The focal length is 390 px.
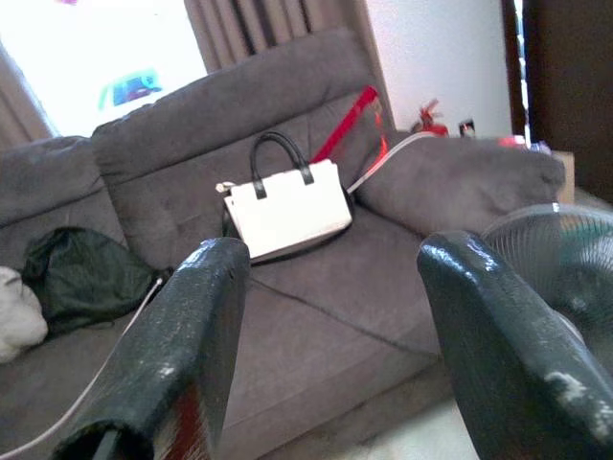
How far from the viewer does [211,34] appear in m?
1.400

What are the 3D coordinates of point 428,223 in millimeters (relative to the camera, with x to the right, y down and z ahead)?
(256, -6, 826)

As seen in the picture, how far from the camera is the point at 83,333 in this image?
3.064 feet

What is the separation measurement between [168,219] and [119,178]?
195 mm

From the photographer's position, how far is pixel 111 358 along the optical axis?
6.1 centimetres

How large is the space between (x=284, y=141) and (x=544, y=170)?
2.161 feet

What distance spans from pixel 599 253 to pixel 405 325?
344 millimetres

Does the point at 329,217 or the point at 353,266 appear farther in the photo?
the point at 329,217

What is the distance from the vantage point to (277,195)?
990 mm

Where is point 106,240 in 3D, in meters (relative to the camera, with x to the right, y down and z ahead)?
(-0.540, 0.037, 1.037)

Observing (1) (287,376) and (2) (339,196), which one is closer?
(1) (287,376)

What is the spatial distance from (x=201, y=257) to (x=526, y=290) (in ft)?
0.212

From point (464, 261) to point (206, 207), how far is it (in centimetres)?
105.2

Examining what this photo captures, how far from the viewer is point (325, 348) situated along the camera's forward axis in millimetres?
740

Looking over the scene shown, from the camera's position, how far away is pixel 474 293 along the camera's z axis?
0.074 metres

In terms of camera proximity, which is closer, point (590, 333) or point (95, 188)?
point (590, 333)

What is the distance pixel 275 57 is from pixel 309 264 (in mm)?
650

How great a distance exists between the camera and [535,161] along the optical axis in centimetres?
76.1

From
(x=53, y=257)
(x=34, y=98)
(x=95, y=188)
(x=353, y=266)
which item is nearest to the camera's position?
(x=353, y=266)

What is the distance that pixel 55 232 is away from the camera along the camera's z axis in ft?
3.229

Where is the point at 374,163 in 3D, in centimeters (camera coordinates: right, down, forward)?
(18.9, -18.2, 112.2)

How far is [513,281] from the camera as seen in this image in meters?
0.073

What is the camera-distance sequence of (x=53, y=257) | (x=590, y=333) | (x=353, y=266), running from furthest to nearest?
(x=53, y=257) → (x=353, y=266) → (x=590, y=333)
